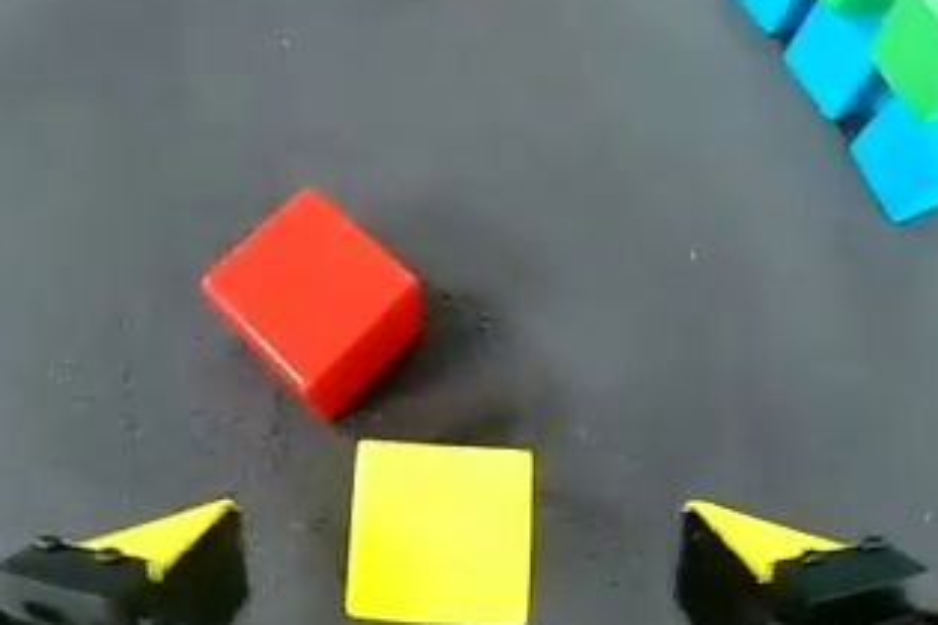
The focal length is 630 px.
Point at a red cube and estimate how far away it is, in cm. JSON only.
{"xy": [311, 299], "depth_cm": 10.9}
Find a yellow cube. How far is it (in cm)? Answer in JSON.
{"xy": [436, 531], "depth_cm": 9.3}
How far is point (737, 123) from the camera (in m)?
0.17
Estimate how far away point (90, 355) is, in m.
0.13
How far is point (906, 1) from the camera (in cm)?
13.3
